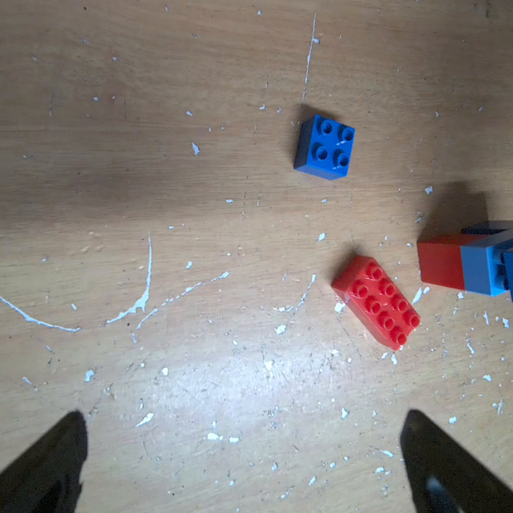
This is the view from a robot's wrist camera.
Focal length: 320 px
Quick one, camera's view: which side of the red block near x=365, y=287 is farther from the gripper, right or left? Right.
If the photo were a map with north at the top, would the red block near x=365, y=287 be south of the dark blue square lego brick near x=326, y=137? Yes.
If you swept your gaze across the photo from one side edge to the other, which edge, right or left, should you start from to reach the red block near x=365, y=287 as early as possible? Right.
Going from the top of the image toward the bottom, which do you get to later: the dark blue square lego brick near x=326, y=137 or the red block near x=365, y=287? The red block.
